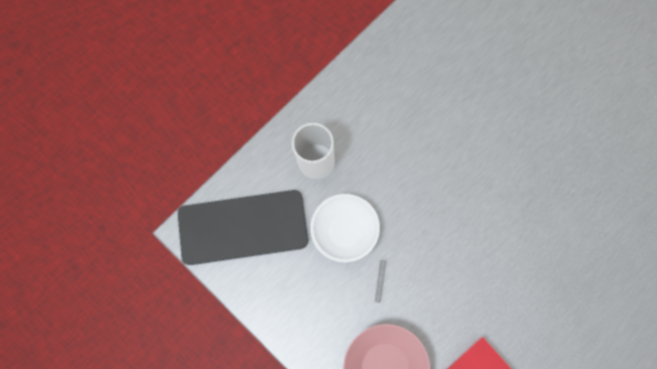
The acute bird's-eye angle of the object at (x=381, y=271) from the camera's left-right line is 81 degrees.
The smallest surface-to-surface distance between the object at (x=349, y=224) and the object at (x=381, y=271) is 22 millimetres.
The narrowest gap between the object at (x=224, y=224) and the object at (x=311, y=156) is 22 millimetres.
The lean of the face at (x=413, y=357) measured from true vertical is 38 degrees.
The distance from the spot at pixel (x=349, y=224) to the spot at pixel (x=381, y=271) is 71 millimetres.
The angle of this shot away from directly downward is 14 degrees.
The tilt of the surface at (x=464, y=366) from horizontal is 0 degrees.
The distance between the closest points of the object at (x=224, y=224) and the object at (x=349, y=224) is 12 millimetres.
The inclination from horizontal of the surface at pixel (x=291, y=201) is 0 degrees.
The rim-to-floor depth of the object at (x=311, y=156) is 76 millimetres.
